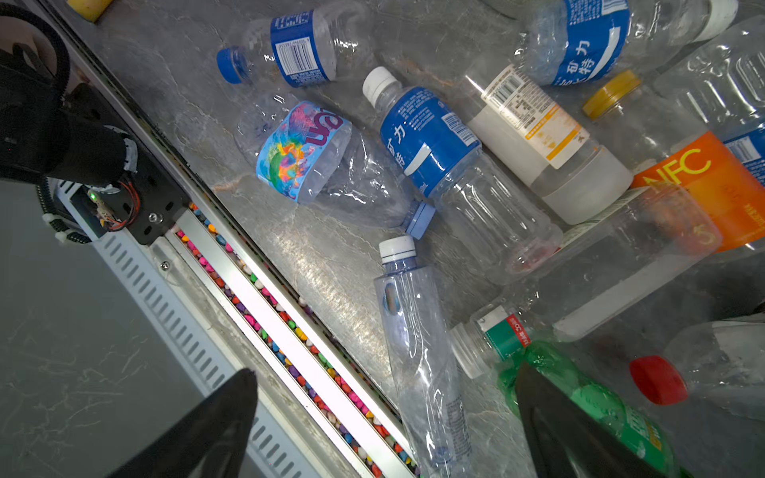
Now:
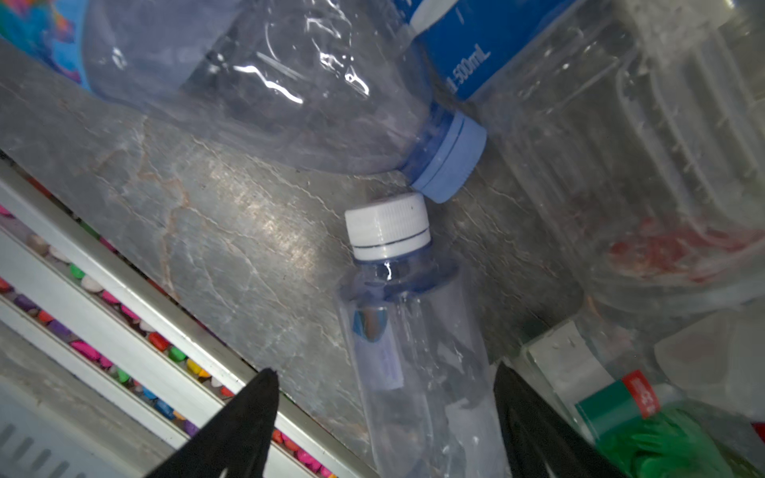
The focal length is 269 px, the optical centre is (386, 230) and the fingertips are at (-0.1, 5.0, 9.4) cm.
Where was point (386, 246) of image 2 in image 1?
[395, 255]
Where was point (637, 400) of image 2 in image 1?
[518, 336]
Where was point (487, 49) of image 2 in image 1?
[427, 183]
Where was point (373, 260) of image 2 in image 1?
[389, 261]
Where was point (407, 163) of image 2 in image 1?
[403, 223]
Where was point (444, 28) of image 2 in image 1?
[415, 175]
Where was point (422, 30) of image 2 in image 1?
[408, 175]
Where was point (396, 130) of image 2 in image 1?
[398, 210]
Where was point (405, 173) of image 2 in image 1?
[402, 227]
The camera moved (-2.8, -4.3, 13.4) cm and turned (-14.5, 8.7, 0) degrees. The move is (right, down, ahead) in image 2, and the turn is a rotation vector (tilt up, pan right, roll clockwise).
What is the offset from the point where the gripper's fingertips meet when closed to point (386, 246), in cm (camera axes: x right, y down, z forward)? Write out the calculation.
Match in image 1: (395, 255)
Lens distortion: small
Corrected for the turn = (395, 255) rotated by (14.5, -8.7, 0) degrees = (354, 186)
Parallax in y = 186 - 246 = -60 px
Pixels from centre = 186 - 230 = -44 px
Depth = (focal length * move down - pixels from centre * move ahead) / parallax = (269 * (-4.3) - (-44) * 13.4) / (-60) = (-1156.7 - (-589.6)) / (-60) = -567.1 / (-60) = 9.5 cm
Right of the camera = (x - centre x) * depth / focal length = (386 - 386) * 9.5 / 269 = 0.0 cm
Down from the camera = (y - centre y) * depth / focal length = (246 - 230) * 9.5 / 269 = 0.6 cm
From the fingertips = (right, down, depth) - fingertips = (0.0, 0.6, 9.5) - (-0.1, 5.0, 9.4) = (0.1, -4.4, 0.1) cm
Is that point where the fingertips would close? no
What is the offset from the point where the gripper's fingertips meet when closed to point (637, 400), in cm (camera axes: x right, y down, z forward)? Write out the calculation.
Match in image 1: (518, 336)
Lens distortion: small
Corrected for the turn = (518, 336) rotated by (14.5, -8.7, 0) degrees = (464, 259)
Parallax in x = 464 - 637 = -173 px
Pixels from centre = 464 - 386 = 78 px
Depth = (focal length * move right - pixels from centre * move ahead) / parallax = (269 * (-2.8) - 78 * 13.4) / (-173) = (-753.2 - 1045.2) / (-173) = -1798.4 / (-173) = 10.4 cm
Right of the camera: about 9.7 cm
Down from the camera: about 6.2 cm
From the fingertips = (right, down, depth) - fingertips = (9.7, 6.2, 10.4) - (-0.1, 5.0, 9.4) = (9.8, 1.2, 1.0) cm
Is that point where the fingertips would close? no
